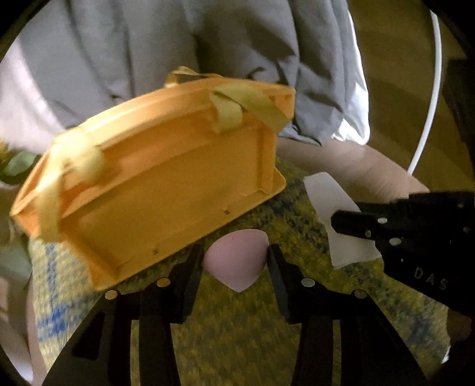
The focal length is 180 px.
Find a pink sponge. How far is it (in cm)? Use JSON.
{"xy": [237, 263], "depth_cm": 10.7}
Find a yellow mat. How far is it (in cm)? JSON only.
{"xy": [264, 331], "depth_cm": 13.1}
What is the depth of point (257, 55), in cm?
30.7
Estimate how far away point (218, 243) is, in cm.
11.5
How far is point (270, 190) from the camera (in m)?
0.236
